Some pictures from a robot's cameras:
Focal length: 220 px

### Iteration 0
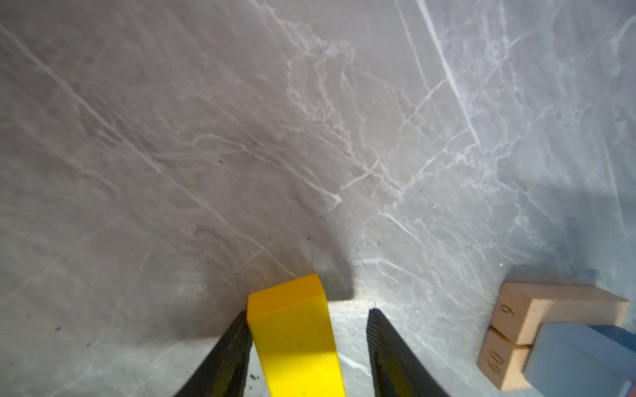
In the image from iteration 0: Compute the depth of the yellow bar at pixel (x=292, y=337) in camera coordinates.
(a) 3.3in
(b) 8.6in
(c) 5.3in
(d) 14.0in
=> (a)
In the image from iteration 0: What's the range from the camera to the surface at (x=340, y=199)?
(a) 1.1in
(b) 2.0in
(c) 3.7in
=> (c)

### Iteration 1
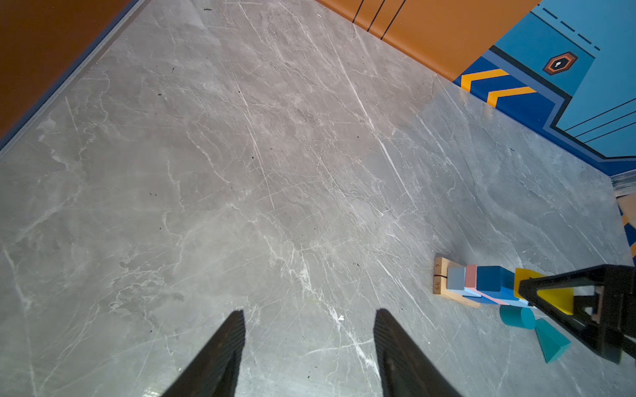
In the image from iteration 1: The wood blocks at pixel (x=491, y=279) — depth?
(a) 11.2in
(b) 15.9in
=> (a)

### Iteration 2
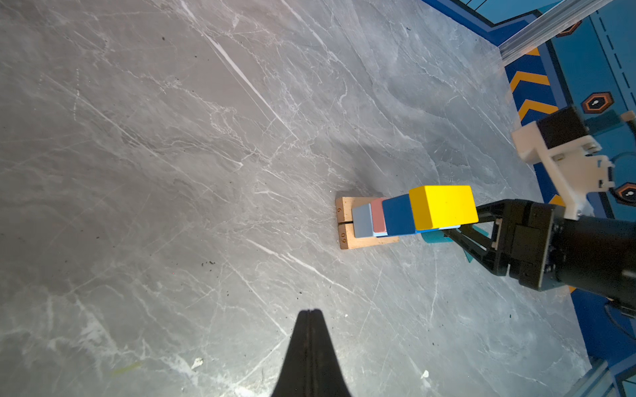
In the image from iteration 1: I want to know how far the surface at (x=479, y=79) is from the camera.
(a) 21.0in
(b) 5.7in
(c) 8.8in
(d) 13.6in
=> (a)
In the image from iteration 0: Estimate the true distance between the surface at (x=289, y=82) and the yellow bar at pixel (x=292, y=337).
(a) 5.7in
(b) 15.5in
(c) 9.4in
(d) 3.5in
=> (d)

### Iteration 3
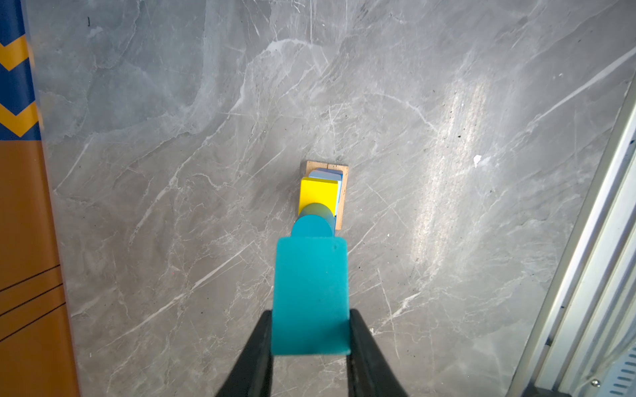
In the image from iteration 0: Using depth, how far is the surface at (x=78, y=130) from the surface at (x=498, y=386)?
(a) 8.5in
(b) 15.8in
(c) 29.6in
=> (a)
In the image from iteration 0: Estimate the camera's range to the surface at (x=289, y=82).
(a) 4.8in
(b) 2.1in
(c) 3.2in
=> (c)
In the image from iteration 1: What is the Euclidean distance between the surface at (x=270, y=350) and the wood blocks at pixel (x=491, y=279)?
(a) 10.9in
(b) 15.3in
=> (a)
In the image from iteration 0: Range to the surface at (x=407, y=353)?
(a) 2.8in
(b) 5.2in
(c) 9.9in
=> (a)
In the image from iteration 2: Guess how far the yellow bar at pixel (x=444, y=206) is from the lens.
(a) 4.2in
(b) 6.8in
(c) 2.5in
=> (b)
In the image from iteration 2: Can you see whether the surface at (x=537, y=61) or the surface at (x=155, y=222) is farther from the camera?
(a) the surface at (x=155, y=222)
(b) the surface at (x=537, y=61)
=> (b)
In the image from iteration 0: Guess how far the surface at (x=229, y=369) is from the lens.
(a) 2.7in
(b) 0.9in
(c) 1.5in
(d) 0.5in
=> (a)
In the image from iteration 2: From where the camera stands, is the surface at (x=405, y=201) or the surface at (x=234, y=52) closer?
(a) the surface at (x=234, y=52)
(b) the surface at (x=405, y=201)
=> (b)
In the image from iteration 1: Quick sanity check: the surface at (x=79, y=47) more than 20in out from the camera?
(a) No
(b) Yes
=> (a)
